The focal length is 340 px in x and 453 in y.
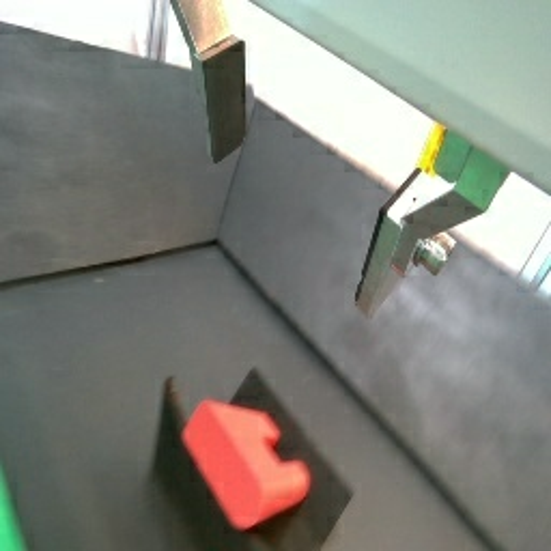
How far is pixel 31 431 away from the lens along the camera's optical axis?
25.4 centimetres

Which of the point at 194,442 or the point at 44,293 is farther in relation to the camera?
the point at 44,293

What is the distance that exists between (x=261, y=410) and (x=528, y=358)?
29.2 centimetres

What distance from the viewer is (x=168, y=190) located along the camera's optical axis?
46.9cm

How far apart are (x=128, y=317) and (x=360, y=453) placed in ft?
0.881

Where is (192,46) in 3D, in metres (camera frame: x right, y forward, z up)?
(-0.032, 0.142, 0.074)

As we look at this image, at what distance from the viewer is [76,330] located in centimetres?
33.1

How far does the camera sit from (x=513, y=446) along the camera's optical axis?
336 millimetres

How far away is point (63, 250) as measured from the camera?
371 mm

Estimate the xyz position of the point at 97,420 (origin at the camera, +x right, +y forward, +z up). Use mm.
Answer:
(-142, 277, -89)

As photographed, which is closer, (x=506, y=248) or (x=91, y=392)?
(x=91, y=392)

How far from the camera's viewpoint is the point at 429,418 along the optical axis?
0.363m

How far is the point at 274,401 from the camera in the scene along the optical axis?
1.002 feet

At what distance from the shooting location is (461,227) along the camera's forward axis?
0.503 metres

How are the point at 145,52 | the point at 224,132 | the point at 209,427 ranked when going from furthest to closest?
the point at 145,52 → the point at 209,427 → the point at 224,132

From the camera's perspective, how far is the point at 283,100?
668 millimetres

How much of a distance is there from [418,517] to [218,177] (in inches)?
16.67

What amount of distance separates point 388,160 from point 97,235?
1.430ft

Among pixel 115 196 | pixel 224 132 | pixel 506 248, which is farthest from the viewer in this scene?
pixel 506 248

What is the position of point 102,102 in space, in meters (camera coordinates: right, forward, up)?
(-0.206, 0.413, 0.163)

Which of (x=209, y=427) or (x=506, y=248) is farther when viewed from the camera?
(x=506, y=248)

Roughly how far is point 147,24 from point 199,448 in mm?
931

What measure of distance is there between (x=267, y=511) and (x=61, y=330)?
24.7 centimetres
